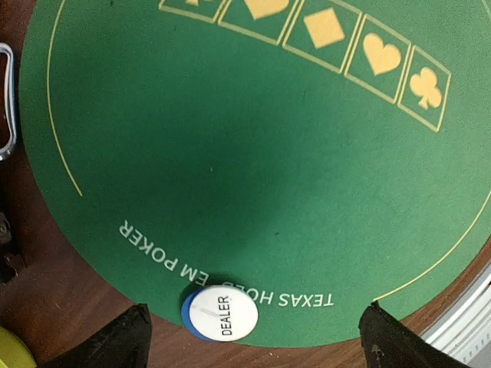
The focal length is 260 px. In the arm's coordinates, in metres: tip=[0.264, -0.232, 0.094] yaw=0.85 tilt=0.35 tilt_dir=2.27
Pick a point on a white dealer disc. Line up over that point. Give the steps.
White dealer disc: pixel (224, 314)
Going straight down, the gripper lands at: (250, 259)
Offset right in the image ≈ -0.019 m
Offset up in the image ≈ -0.039 m
Image right, in the arm's axes = (cos(yaw), sin(yaw)) = (cos(0.85), sin(0.85)) = (0.660, 0.751)
Image up, in the arm's axes = (-sin(yaw), cos(yaw)) = (-0.751, 0.660)
Move = offset right * image right + offset up * image up = -0.019 * (0.660, 0.751) + (-0.039) * (-0.751, 0.660) = (0.017, -0.040) m
New position = tip + move = (0.264, -0.232) + (0.017, -0.040) = (0.281, -0.272) m
Length of the move = sqrt(0.017^2 + (-0.040)^2) = 0.043 m
Already lined up (within 0.02 m)? 0.043 >= 0.02, so no
